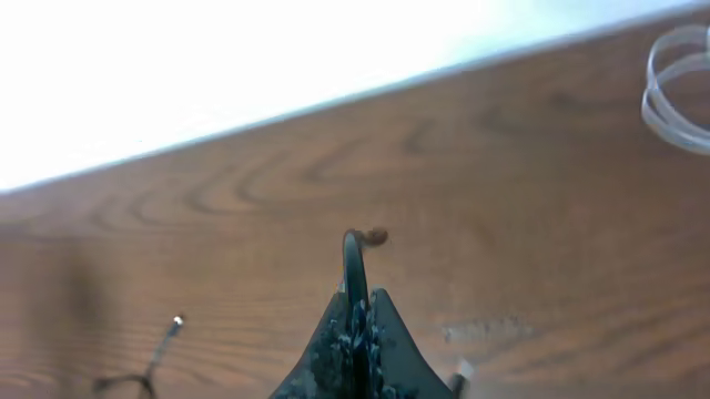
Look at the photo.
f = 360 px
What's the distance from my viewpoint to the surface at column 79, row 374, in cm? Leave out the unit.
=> 50.7
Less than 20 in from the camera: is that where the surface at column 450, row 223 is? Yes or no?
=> Yes
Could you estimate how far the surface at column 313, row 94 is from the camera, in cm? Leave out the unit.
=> 48.6
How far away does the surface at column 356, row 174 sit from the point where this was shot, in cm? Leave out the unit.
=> 45.2
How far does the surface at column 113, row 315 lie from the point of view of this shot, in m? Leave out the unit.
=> 0.518
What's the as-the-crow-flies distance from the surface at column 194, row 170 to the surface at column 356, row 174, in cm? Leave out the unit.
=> 26.5
